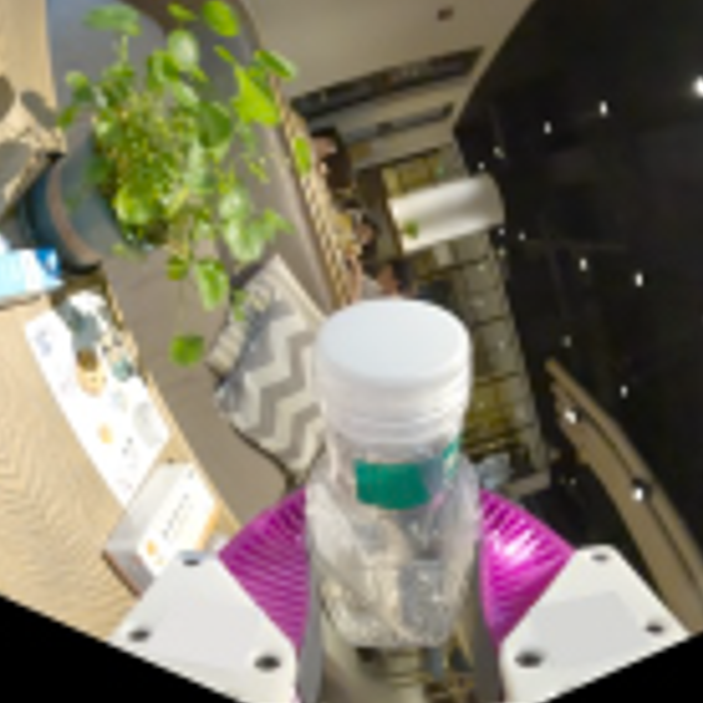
(1) Report the depth value at the point at (33, 394).
A) 50 cm
B) 33 cm
Solution: B) 33 cm
(2) Tell me the distance from the viewpoint to the point at (471, 272).
A) 1271 cm
B) 1942 cm
C) 544 cm
D) 832 cm
Solution: C) 544 cm
(3) Which is the more distant of the point at (333, 28) and the point at (700, 466)?
A) the point at (333, 28)
B) the point at (700, 466)
Solution: B) the point at (700, 466)
(4) From this vantage point, how far off is the point at (226, 94)?
A) 57 cm
B) 119 cm
Solution: B) 119 cm
(5) What is the distance between the camera and the point at (583, 53)?
A) 1512 cm
B) 472 cm
C) 845 cm
D) 264 cm
Solution: D) 264 cm
(6) i need the depth for the point at (89, 415)
A) 5 cm
B) 10 cm
C) 40 cm
D) 20 cm
Solution: C) 40 cm
